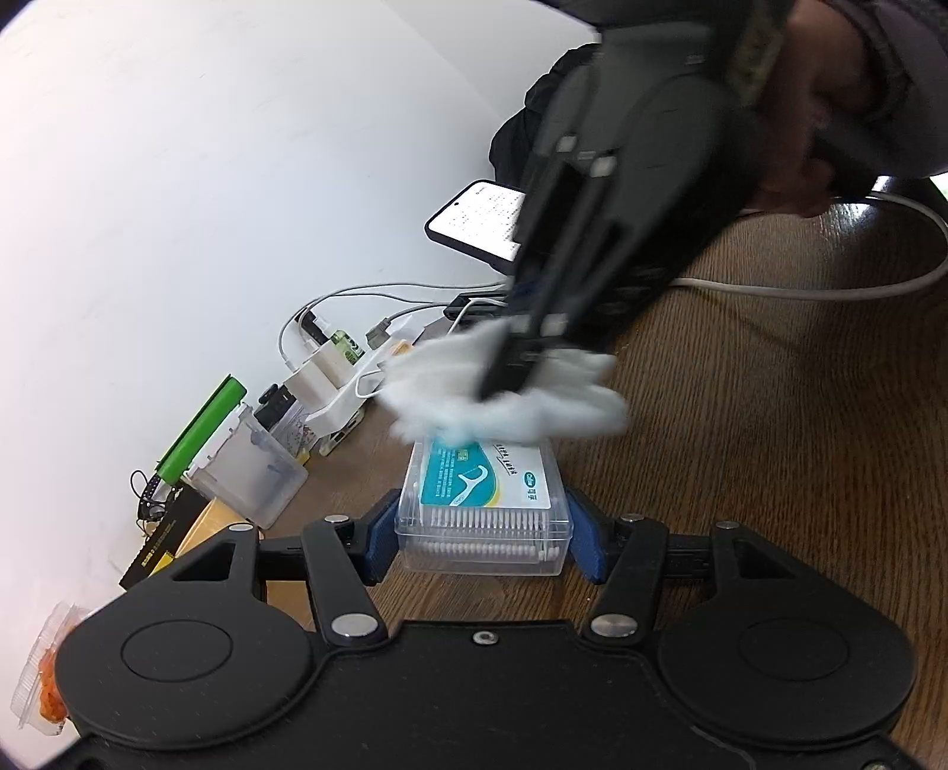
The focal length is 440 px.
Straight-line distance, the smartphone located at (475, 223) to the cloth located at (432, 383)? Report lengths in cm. Close to 18.5 cm.
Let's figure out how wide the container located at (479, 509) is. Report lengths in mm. Approximately 49 mm.
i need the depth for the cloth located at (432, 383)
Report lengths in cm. About 17.1 cm from the camera.
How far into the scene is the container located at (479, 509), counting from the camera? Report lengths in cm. I'd estimate 12.3 cm.
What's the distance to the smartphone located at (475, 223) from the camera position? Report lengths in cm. Somewhere near 31.0 cm.
